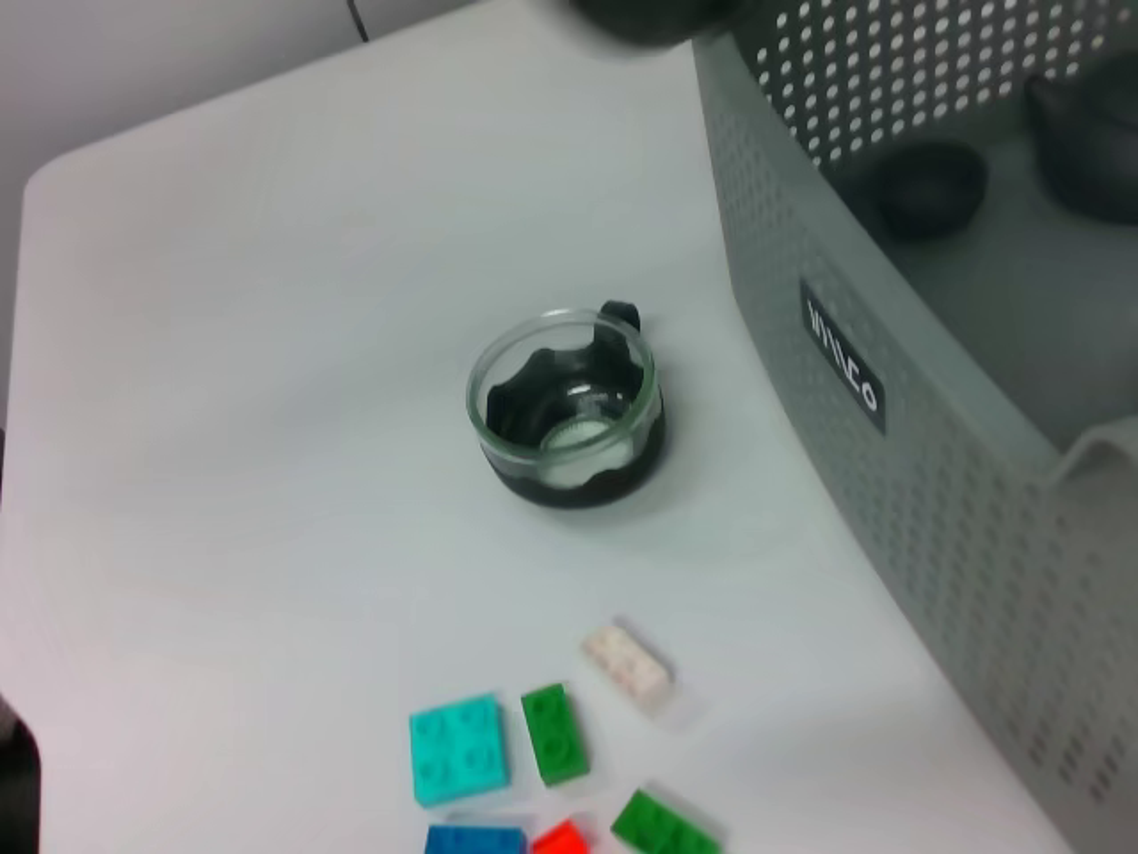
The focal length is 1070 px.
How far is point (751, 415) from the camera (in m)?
0.445
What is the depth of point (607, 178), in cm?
56.2
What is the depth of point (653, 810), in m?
0.343
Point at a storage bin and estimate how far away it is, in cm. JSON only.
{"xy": [889, 461], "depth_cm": 31.5}
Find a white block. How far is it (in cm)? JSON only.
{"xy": [626, 662], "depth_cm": 38.2}
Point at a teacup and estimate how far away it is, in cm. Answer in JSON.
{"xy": [566, 413], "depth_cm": 44.9}
